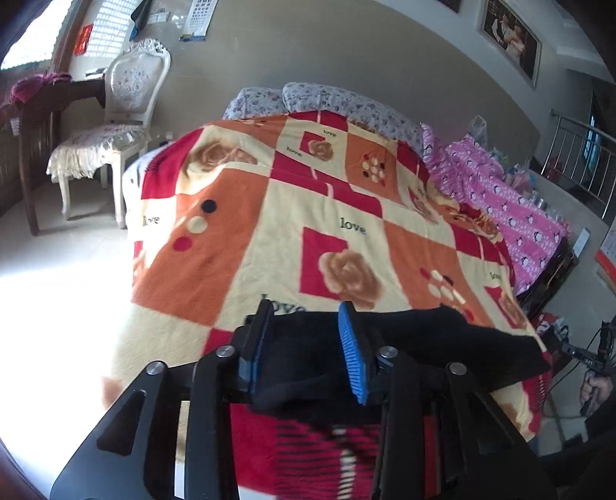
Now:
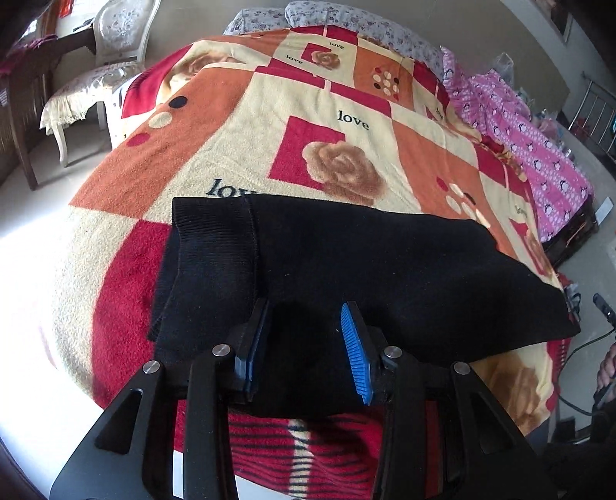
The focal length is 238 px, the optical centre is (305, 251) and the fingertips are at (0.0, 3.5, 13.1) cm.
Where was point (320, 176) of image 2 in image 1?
[335, 287]
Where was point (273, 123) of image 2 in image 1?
[292, 234]
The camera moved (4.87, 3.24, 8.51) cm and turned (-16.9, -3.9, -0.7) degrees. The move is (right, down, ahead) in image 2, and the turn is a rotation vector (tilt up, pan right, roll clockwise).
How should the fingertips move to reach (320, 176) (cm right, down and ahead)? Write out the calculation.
Match in image 1: (335, 287)
Lens distortion: too large to triangulate
Depth: about 23.9 cm
Right of the camera: about 1.7 cm
Down from the camera: about -7.8 cm
From the fingertips = (right, down, depth) - fingertips = (1.7, -7.8, 23.9) - (0.0, 3.5, 13.1) = (1.7, -11.3, 10.8) cm
Is that point where the fingertips would close? no
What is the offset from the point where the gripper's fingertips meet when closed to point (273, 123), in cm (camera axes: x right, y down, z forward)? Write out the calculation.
Match in image 1: (292, 234)
Lens distortion: too large to triangulate
Depth: about 28.8 cm
Right of the camera: about -4.2 cm
Down from the camera: about -17.4 cm
From the fingertips = (right, down, depth) - fingertips = (-4.2, -17.4, 28.8) - (0.0, 3.5, 13.1) = (-4.2, -20.9, 15.7) cm
Is that point where the fingertips would close? no
